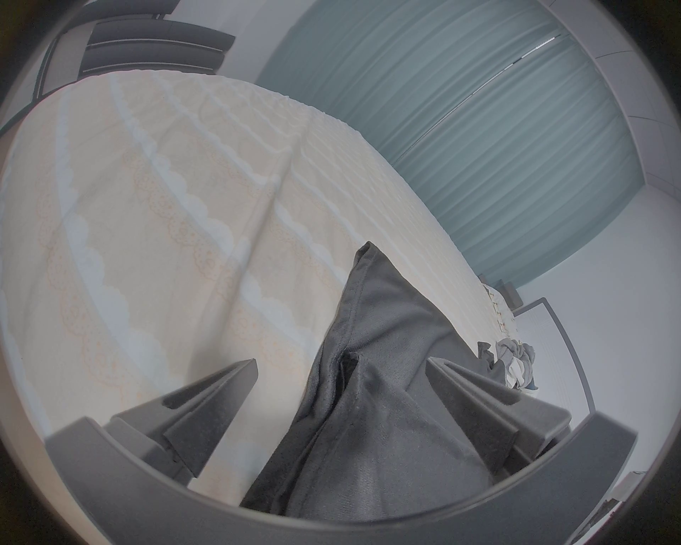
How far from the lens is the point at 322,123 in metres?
0.500

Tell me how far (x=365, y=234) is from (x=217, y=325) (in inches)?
8.39

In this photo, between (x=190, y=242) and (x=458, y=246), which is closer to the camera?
(x=190, y=242)

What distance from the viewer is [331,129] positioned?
1.735 feet

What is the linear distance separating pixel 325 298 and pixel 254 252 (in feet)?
0.215

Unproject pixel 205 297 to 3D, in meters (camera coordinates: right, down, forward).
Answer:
(-0.074, 0.014, 0.087)

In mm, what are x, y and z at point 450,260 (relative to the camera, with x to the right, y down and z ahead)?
(419, -46, 636)

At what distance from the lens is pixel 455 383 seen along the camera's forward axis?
0.064 metres

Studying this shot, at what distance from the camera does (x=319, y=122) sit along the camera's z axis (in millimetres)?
490

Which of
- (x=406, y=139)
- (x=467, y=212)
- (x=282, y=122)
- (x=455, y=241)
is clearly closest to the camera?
(x=282, y=122)

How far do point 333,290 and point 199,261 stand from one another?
105mm

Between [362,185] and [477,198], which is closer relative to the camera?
[362,185]

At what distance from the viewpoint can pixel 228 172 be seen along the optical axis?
143 mm

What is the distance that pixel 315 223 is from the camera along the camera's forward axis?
0.191 m

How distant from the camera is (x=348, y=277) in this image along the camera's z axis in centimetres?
18.4

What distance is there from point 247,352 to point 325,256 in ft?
0.360

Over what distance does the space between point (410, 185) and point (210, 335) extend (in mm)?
1632

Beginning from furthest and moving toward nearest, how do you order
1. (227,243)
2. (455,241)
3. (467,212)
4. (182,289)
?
(455,241) > (467,212) > (227,243) > (182,289)

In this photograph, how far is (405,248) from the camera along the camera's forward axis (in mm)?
338

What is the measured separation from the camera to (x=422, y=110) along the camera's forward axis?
1.038m

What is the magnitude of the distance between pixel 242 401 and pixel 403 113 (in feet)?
5.685

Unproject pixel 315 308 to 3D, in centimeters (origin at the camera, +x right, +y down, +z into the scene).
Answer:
(-1.8, 2.7, 13.9)

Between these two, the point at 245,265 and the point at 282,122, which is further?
the point at 282,122
